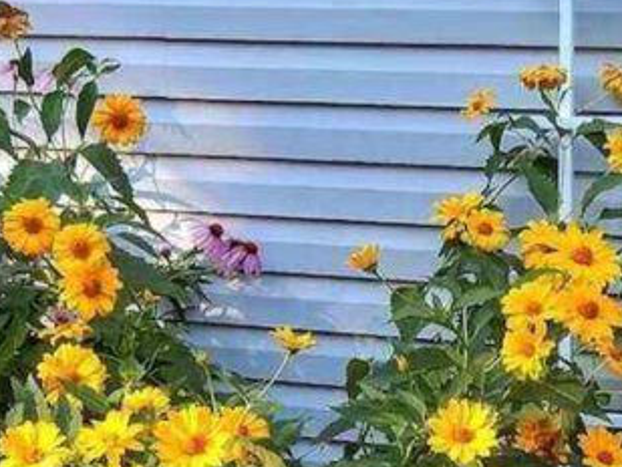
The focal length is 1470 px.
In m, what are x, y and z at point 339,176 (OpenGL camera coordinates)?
(0.05, 0.10, -2.47)

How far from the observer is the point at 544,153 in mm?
2303

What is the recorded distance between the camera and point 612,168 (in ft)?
7.01

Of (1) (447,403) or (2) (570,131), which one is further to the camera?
(2) (570,131)

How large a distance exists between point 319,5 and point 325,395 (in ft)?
2.18

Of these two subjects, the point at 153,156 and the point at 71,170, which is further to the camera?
the point at 153,156

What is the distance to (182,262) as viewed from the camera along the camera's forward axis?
8.25 feet

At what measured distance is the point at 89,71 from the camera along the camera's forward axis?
2404mm

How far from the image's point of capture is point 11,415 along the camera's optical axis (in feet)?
5.48

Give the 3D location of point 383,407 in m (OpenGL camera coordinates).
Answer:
(0.09, -0.21, -1.74)

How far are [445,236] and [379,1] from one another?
44cm

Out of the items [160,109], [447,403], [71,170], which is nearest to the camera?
[447,403]

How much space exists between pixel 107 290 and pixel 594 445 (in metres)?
0.62

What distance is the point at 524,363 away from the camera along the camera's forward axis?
1.66 meters

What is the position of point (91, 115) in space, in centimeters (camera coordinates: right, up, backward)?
(-33, 18, -225)

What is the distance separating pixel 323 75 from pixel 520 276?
621mm

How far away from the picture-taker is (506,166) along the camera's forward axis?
228cm

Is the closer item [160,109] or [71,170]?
[71,170]

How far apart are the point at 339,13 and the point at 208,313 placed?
1.86 feet

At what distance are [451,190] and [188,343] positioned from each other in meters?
0.54

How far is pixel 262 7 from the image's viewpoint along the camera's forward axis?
2.45m

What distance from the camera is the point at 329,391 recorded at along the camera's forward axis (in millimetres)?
2542

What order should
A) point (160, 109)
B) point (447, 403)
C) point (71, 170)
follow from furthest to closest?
point (160, 109)
point (71, 170)
point (447, 403)
